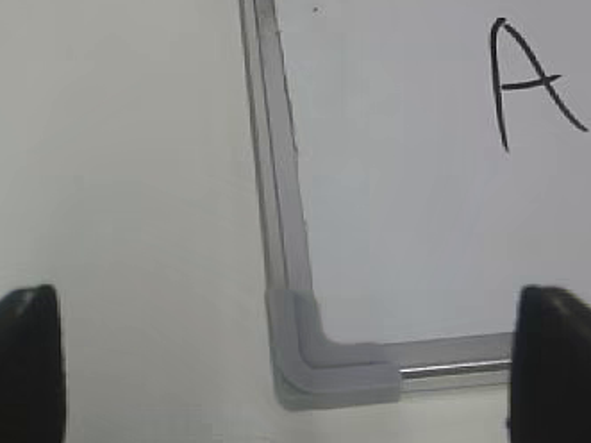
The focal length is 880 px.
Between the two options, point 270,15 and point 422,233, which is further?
point 270,15

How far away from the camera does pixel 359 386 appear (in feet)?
1.146

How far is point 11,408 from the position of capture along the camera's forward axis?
10.1cm

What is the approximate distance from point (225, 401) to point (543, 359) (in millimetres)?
256

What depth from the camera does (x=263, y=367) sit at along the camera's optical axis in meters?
0.361

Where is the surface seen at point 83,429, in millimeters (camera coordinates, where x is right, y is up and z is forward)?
(-82, -79, 349)

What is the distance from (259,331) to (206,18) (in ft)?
0.586

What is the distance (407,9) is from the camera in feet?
1.489

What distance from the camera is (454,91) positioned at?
425mm

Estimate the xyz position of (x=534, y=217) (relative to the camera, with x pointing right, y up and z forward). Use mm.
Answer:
(103, 3, 389)

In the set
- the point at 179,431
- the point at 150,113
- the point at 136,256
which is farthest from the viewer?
the point at 150,113

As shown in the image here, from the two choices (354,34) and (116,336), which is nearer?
(116,336)

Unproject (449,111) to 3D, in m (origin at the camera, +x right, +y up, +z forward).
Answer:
(0.073, 0.052, 0.419)

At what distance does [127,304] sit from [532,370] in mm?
279

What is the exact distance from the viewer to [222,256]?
38.6cm

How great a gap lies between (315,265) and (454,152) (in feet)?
0.285

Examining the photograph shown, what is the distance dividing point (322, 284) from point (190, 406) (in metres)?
0.072

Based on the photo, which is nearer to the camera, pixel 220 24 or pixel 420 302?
pixel 420 302

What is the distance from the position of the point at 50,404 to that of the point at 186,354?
25.0 centimetres

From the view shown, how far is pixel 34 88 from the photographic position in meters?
0.435

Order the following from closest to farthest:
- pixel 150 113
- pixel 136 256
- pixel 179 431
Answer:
1. pixel 179 431
2. pixel 136 256
3. pixel 150 113

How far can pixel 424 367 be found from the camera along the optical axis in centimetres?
35.4

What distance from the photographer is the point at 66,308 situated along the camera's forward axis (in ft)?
1.227
